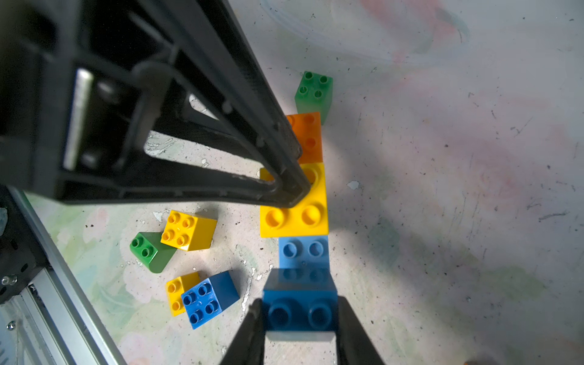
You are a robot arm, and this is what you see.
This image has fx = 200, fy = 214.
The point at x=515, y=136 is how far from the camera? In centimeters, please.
21.9 centimeters from the camera.
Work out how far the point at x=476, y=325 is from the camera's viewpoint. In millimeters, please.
The camera is 191 millimeters from the point at x=476, y=325.
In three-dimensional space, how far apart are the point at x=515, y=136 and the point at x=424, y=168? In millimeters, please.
Best guess: 100 millimeters.
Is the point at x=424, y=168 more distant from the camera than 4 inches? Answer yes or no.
yes
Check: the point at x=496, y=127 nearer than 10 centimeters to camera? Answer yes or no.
no
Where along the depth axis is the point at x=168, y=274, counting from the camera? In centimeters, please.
The camera is 23.8 centimeters from the point at x=168, y=274.
